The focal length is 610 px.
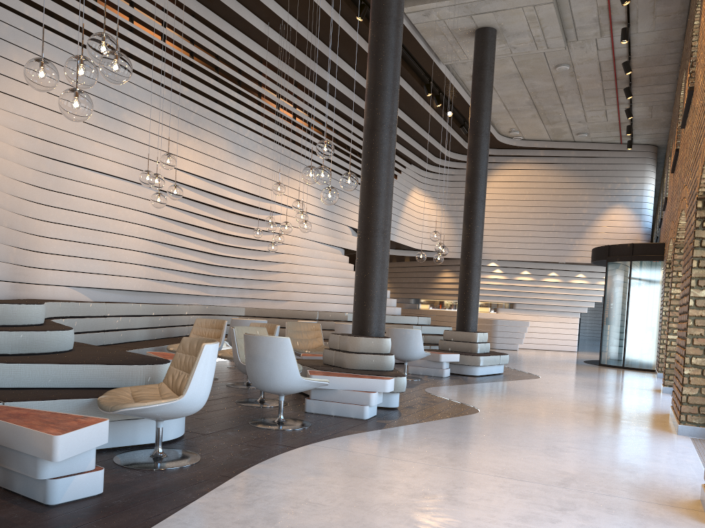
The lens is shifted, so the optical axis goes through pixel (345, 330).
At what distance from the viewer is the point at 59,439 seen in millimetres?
2757

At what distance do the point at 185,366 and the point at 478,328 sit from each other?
51.4 feet

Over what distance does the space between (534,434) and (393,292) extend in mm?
16672

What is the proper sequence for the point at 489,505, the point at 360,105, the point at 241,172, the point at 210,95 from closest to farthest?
the point at 489,505
the point at 210,95
the point at 241,172
the point at 360,105

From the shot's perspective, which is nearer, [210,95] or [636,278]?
[210,95]

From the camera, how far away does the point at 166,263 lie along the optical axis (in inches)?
357

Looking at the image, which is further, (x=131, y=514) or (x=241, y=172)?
(x=241, y=172)

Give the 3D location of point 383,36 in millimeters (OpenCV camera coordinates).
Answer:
(418, -3199, 6606)

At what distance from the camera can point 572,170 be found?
17.7 metres

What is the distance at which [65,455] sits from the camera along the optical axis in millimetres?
2799

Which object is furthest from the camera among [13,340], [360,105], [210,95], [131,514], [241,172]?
[360,105]

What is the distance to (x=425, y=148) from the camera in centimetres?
1698

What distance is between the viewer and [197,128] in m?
9.10

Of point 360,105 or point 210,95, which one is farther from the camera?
point 360,105

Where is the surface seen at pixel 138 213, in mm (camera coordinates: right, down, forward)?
(-2796, -1568, 8184)

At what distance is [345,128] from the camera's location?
13.7m

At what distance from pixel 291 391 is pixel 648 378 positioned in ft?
29.3

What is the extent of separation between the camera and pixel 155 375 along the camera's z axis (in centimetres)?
427

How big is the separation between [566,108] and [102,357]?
13.7 m

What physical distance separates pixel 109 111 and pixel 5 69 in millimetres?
1378

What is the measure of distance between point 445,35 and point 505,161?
770cm

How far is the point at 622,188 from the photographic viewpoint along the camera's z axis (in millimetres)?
17461

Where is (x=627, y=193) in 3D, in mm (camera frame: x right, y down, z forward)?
(8098, -3911, 17425)
